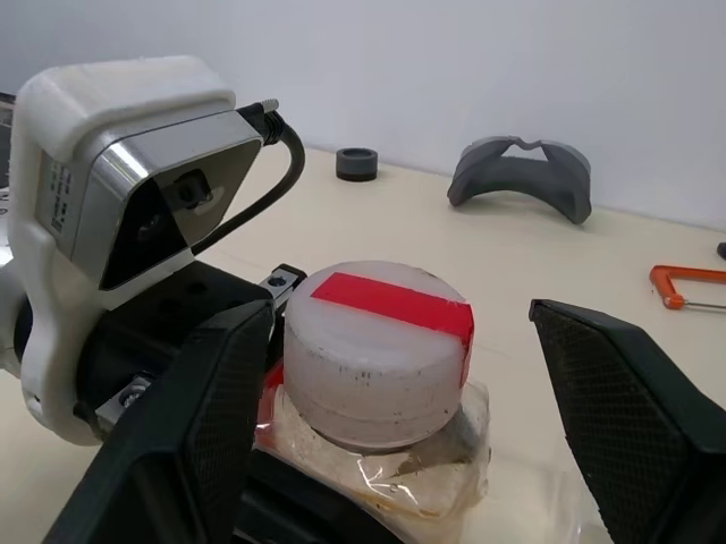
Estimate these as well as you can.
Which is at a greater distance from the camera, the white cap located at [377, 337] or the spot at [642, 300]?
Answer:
The spot at [642, 300]
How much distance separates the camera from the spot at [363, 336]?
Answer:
About 9.9 cm
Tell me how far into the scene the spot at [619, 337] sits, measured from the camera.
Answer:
About 7.4 cm
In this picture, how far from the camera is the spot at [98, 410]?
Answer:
About 12.4 cm
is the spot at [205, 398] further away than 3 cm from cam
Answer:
Yep
